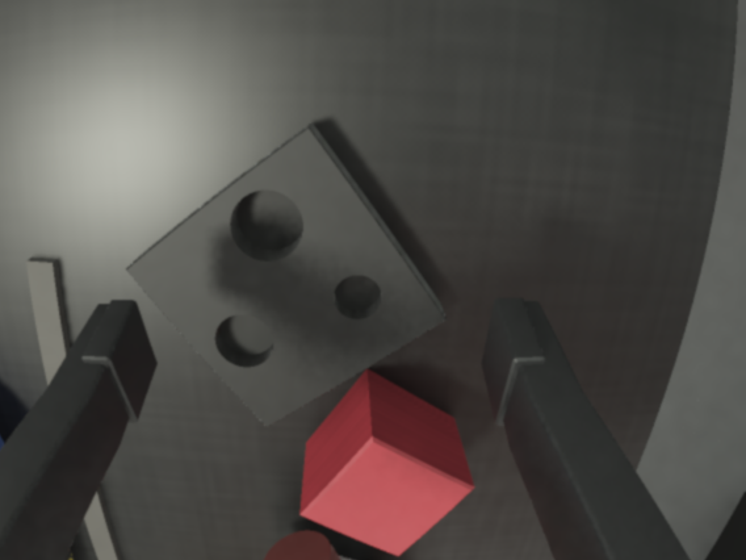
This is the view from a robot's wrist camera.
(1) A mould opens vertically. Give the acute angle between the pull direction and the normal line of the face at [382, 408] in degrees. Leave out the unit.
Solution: 90
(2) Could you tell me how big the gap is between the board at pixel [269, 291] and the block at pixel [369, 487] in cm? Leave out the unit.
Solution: 0.6
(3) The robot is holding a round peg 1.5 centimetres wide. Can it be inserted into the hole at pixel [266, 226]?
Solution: yes
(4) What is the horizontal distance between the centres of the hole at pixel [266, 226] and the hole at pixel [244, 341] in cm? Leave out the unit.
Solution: 3.9
